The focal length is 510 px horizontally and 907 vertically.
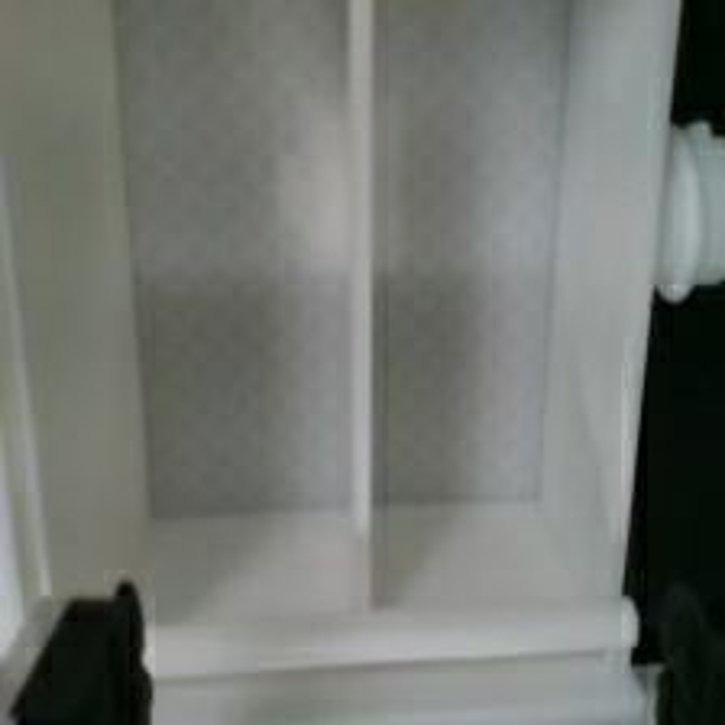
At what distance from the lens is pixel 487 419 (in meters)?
0.16

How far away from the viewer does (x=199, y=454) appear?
0.16 meters

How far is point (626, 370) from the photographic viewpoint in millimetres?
127

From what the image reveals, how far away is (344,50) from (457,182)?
0.04m

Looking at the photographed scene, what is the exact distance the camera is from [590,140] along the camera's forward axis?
0.14 metres

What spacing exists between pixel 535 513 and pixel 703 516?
0.06m

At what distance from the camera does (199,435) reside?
0.516 ft

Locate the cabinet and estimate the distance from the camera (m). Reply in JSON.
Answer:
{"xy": [228, 325], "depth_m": 0.152}

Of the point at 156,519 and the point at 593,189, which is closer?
the point at 593,189

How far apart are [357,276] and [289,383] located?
28 millimetres

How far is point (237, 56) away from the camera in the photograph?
0.14m

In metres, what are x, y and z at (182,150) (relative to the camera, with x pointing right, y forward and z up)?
(-0.051, 0.143, 0.032)

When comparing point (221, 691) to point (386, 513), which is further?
point (386, 513)

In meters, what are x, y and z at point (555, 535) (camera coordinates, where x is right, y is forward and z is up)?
(0.059, 0.162, -0.032)

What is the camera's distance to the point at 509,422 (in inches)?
6.50

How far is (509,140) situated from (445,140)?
19 millimetres

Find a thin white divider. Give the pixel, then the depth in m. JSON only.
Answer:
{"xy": [364, 292], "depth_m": 0.154}

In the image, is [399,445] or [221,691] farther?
[399,445]

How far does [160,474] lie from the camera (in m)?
0.16
